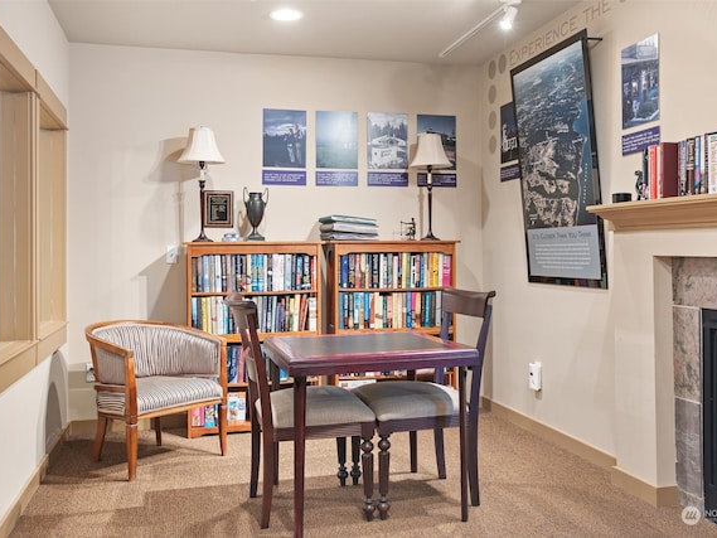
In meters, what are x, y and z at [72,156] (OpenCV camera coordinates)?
(-1.93, -0.76, 4.70)

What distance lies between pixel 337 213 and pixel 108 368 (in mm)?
1988

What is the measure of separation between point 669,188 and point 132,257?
11.3 ft

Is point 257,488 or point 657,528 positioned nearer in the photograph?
point 657,528

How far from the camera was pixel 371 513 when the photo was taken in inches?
119

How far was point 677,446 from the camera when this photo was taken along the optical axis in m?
3.21

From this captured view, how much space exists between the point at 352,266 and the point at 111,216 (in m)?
1.68

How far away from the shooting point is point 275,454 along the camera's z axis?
3.47m

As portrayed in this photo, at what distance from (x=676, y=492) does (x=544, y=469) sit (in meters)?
0.74

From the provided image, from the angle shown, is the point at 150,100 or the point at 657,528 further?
the point at 150,100

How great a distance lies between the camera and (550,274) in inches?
169

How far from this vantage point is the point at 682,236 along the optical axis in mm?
3010

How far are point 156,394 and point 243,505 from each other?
923mm

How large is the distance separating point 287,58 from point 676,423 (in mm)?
3510

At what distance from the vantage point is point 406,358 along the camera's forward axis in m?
2.88

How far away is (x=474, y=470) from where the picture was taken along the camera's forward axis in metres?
3.16

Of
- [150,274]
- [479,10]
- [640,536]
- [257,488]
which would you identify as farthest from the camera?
[150,274]

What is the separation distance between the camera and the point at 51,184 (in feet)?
14.7

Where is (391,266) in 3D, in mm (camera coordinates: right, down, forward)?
(230, -18, 4844)

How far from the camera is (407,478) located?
11.8ft

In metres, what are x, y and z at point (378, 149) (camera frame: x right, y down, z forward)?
(0.15, -0.89, 5.16)

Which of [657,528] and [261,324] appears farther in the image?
[261,324]

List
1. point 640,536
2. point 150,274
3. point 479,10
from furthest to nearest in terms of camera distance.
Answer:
1. point 150,274
2. point 479,10
3. point 640,536
